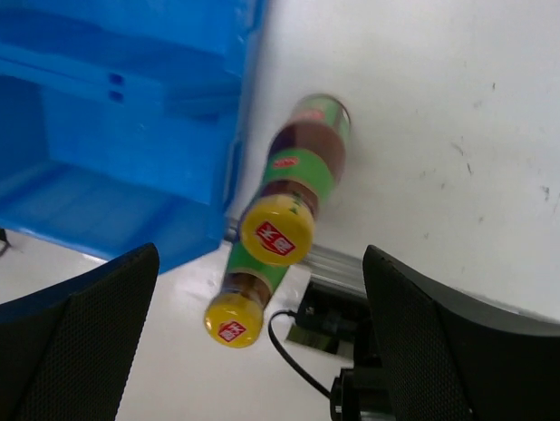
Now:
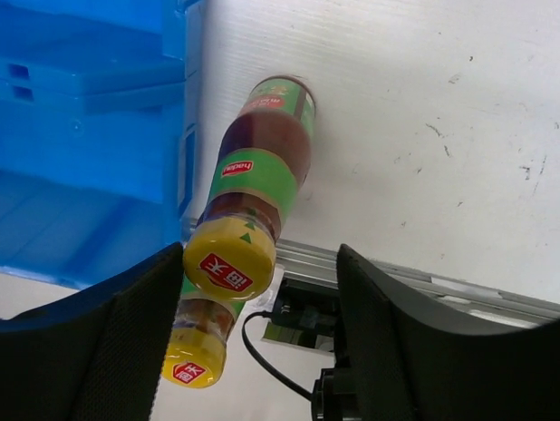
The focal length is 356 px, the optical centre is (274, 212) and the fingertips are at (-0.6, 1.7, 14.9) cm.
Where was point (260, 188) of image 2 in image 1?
[304, 178]
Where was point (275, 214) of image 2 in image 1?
[315, 201]
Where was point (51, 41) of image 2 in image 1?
[136, 57]
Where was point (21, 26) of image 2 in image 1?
[111, 45]
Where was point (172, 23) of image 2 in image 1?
[235, 45]
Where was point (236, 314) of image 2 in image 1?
[273, 290]
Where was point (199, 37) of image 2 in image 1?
[254, 59]
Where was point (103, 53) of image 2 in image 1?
[178, 67]
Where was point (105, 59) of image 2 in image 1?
[180, 72]
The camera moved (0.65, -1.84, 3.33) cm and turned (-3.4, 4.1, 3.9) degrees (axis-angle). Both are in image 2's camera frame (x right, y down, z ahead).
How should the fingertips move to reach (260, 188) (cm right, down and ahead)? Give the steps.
Match in image 1: (304, 178)
Lens distortion: small
With the camera's turn undone = (304, 178) rotated by (3.4, -4.1, -3.9) degrees = (275, 156)
Shift in y = 156 - 188 = -32 px
Pixels from centre = 156 - 212 = -56 px
Depth = (focal length × move down - pixels from centre × move ahead) / shift = (356 × (-1.84) - (-56) × 3.33) / (-32) = (-655.04 - (-186.48)) / (-32) = -468.56 / (-32) = 14.6 cm
Right of the camera = (x - centre x) × depth / focal length = (260 - 274) × 14.6 / 356 = -0.6 cm
Down from the camera = (y - centre y) × depth / focal length = (188 - 212) × 14.6 / 356 = -1.0 cm
From the fingertips = (right, down, depth) - fingertips = (-0.6, -1.0, 14.6) - (-0.6, 1.7, 14.9) = (0.0, -2.7, -0.3) cm
Between the fingers? no
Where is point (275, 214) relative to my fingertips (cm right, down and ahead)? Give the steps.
Match in image 1: (315, 201)
Lens distortion: small
With the camera's turn undone = (315, 201) rotated by (3.4, -4.1, -3.9) degrees = (288, 178)
Shift in y = 178 - 214 = -36 px
Pixels from centre = 178 - 212 = -34 px
Depth = (focal length × move down - pixels from centre × move ahead) / shift = (356 × (-1.84) - (-34) × 3.33) / (-36) = (-655.04 - (-113.22)) / (-36) = -541.82 / (-36) = 15.1 cm
Right of the camera = (x - centre x) × depth / focal length = (275 - 274) × 15.1 / 356 = 0.0 cm
Down from the camera = (y - centre y) × depth / focal length = (214 - 212) × 15.1 / 356 = 0.1 cm
From the fingertips = (right, down, depth) - fingertips = (0.0, 0.1, 15.1) - (-0.6, 1.7, 14.9) = (0.6, -1.6, 0.2) cm
Between the fingers? maybe
